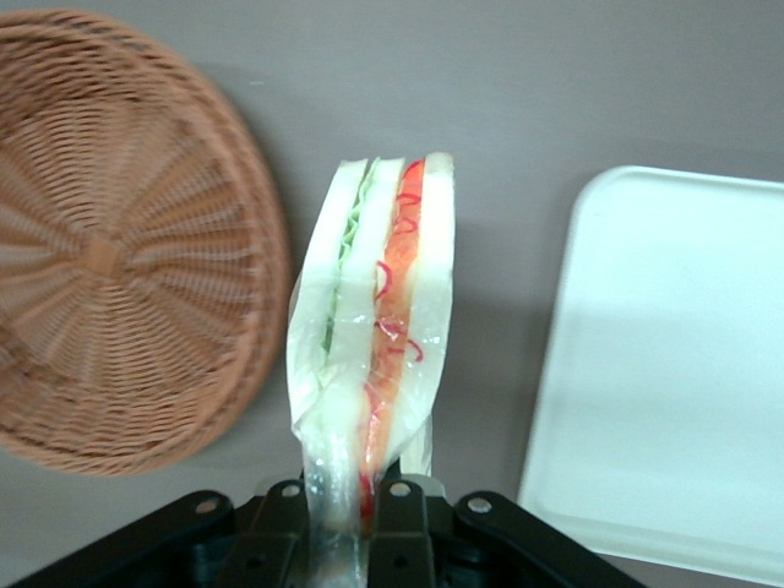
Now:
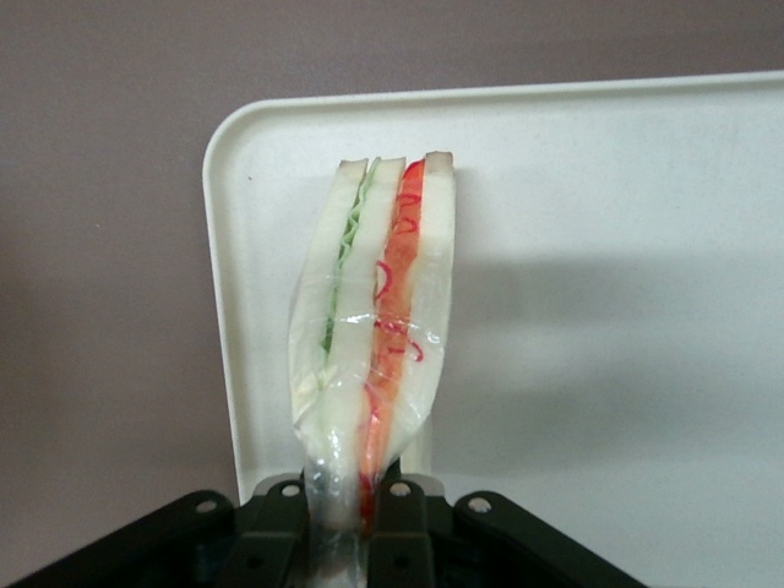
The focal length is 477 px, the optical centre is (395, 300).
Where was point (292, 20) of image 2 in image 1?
[654, 107]
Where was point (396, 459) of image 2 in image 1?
on the gripper
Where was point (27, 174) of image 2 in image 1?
hidden
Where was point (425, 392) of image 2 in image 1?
moved
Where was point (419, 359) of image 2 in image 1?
moved
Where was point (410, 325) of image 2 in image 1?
moved
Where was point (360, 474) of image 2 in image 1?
moved
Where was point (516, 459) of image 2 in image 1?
[739, 447]
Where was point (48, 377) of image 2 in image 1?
hidden
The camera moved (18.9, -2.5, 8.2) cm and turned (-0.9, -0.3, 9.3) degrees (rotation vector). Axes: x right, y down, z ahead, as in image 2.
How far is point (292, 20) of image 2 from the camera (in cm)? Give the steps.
Same point in image 1: (654, 107)
Lens distortion: small
Without the rotation = (654, 107) rotated by (0.9, 0.3, -9.3) degrees = (624, 58)
Parallax in x = 624 - 292 = 332 px
Pixels from centre = 624 - 395 = 229 px
Depth = (focal length * move right - pixels from centre * move ahead) / parallax = (477 * 18.9 - 229 * 8.2) / 332 = (9015.3 - 1877.8) / 332 = 7137.5 / 332 = 21.5 cm
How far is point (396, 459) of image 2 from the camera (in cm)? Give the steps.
Same point in image 1: it moves with the camera, so can't triangulate
Depth ~ 13.2 cm
